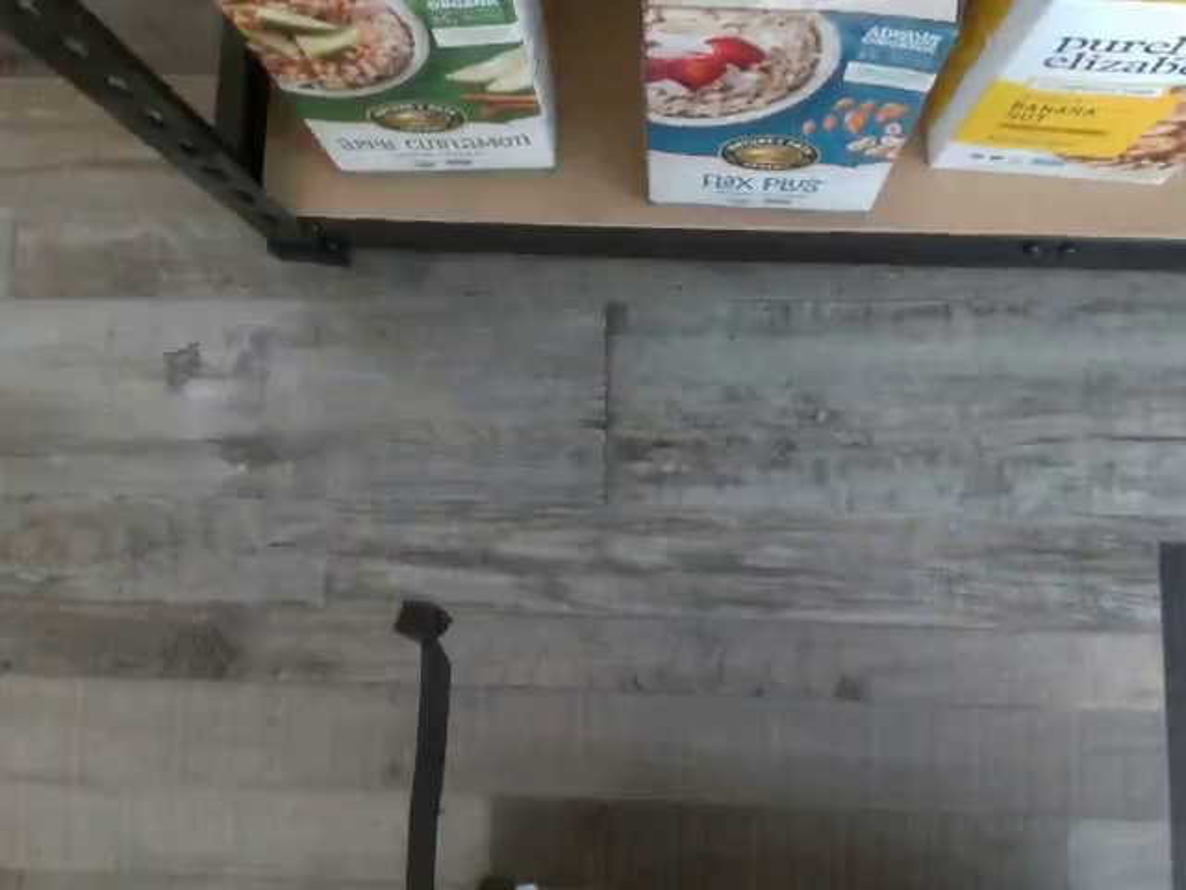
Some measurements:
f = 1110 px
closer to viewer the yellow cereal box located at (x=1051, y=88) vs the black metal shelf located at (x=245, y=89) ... The yellow cereal box.
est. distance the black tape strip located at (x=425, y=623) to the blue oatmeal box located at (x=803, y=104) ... 39.1 centimeters.
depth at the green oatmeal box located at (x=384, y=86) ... 53.5 centimeters.
